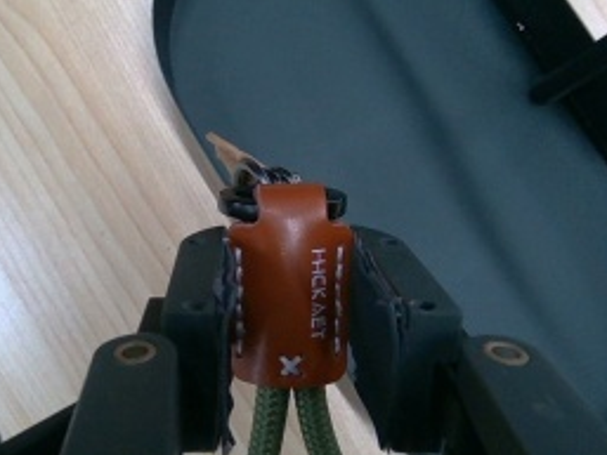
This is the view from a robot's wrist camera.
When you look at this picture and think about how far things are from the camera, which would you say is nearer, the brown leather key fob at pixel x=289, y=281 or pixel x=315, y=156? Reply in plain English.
Between the brown leather key fob at pixel x=289, y=281 and pixel x=315, y=156, the one closer to the camera is the brown leather key fob at pixel x=289, y=281.
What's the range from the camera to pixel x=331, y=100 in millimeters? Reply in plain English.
The distance between the lens and pixel x=331, y=100 is 239 millimeters.
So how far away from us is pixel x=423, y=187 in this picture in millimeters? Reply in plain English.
From where the picture was taken, pixel x=423, y=187 is about 238 millimeters away.
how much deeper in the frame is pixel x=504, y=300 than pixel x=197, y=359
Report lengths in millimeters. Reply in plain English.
Depth-wise, pixel x=504, y=300 exceeds pixel x=197, y=359 by 162 millimeters.
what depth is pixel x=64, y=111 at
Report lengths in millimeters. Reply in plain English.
Relative to the camera, pixel x=64, y=111 sits at a depth of 230 millimeters.
